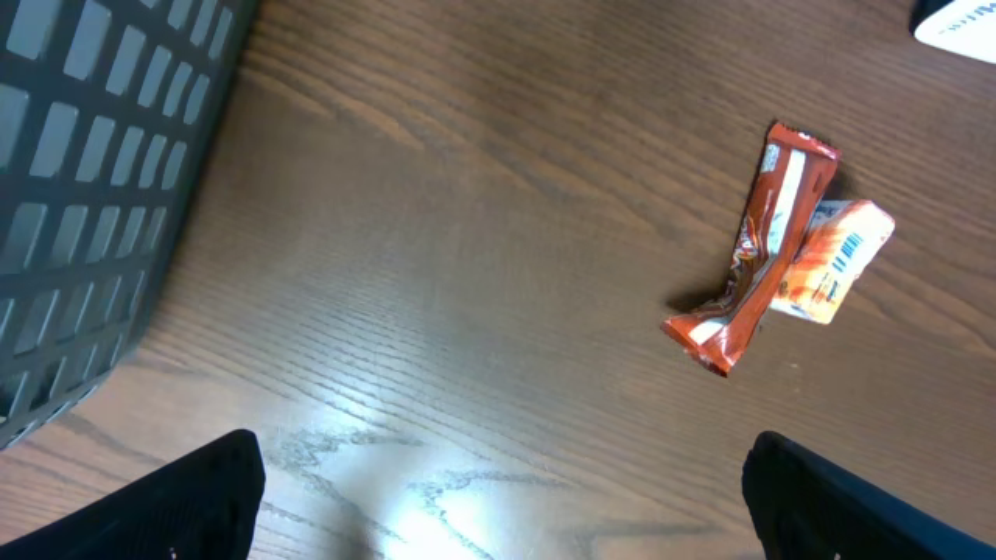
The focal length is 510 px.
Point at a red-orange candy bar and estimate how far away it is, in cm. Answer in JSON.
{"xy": [713, 332], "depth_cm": 31.2}
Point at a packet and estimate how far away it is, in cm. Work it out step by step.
Location: (848, 232)
Edge pixels: (789, 313), (867, 201)
Size in pixels = sqrt((867 - 789)**2 + (313 - 201)**2) = 136 px
Real size ~ 7.8 cm
Depth = focal length * real size / size in pixels = 510 * 7.8 / 136 = 29.2 cm
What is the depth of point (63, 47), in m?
0.157
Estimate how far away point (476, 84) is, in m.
0.323
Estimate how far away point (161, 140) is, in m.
0.241
